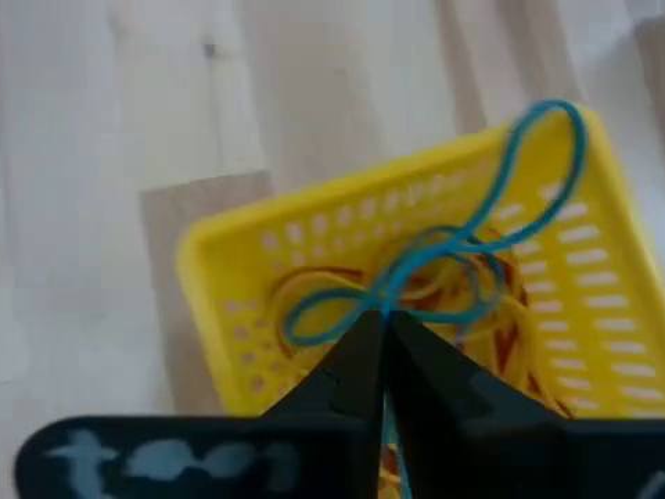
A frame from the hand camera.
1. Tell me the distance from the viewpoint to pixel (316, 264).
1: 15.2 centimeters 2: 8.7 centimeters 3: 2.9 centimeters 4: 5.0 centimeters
1
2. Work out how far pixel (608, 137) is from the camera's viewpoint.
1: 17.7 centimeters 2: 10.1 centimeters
1
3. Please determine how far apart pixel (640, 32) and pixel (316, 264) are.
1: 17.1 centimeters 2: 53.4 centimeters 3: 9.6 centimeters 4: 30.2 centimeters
1
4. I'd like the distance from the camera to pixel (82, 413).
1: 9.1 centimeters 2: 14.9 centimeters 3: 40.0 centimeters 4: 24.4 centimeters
2
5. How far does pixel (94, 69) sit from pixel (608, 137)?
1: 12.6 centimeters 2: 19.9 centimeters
2
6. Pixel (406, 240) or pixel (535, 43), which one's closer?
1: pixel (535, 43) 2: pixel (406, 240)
2
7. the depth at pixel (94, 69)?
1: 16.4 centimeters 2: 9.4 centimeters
1
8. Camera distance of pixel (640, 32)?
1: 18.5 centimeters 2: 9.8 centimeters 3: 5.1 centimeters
1
